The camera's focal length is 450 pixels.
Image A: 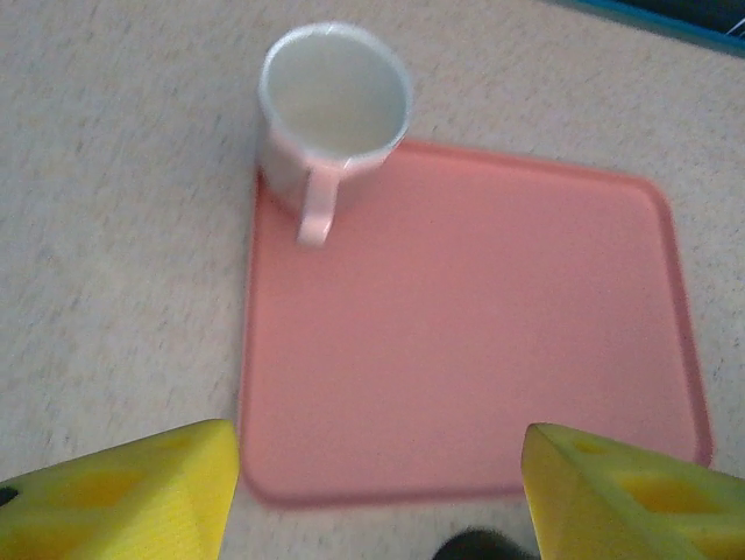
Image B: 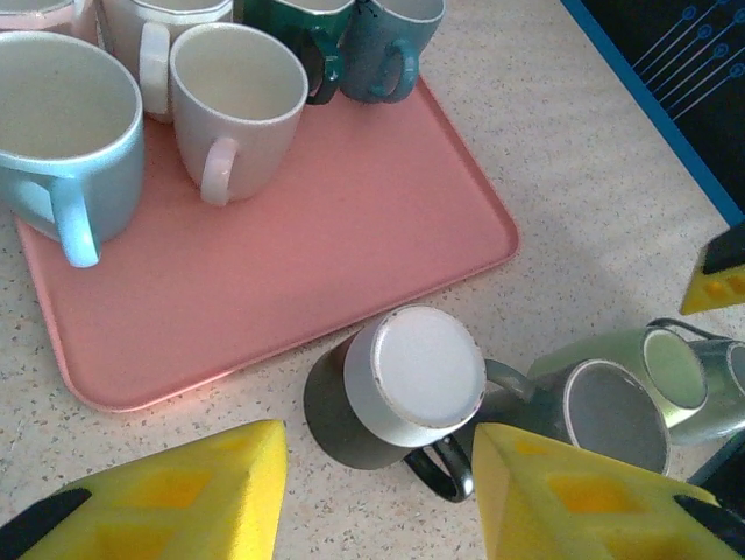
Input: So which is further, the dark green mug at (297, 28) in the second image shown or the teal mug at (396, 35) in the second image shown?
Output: teal mug
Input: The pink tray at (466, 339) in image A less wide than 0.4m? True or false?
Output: true
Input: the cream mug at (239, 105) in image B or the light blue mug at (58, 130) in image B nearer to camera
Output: light blue mug
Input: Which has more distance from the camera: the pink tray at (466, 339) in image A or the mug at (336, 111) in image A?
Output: pink tray
